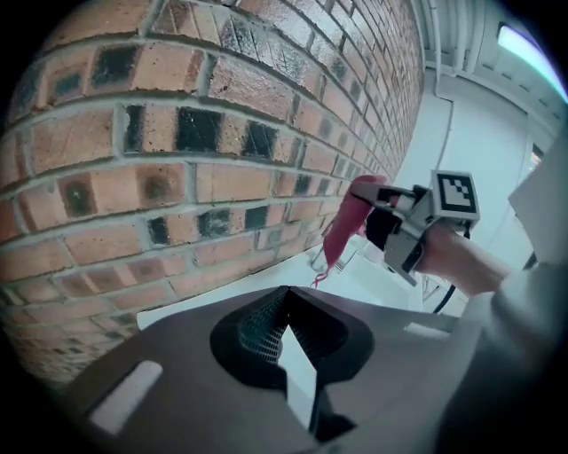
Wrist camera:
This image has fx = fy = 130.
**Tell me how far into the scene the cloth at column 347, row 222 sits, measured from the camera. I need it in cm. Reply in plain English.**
Along the camera's viewing axis, the cloth at column 347, row 222 is 21.1 centimetres out.

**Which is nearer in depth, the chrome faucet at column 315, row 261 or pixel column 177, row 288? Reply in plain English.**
Of the chrome faucet at column 315, row 261 and pixel column 177, row 288, nearest the camera position is pixel column 177, row 288.

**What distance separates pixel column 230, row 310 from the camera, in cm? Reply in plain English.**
Pixel column 230, row 310 has a depth from the camera of 6.8 centimetres.

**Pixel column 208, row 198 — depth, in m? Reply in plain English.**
Relative to the camera, pixel column 208, row 198 sits at a depth of 0.157 metres.

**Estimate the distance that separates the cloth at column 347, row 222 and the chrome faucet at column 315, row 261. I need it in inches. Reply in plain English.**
As the crow flies, the cloth at column 347, row 222 to the chrome faucet at column 315, row 261 is 10.0 inches.

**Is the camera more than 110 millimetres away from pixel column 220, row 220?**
Yes.

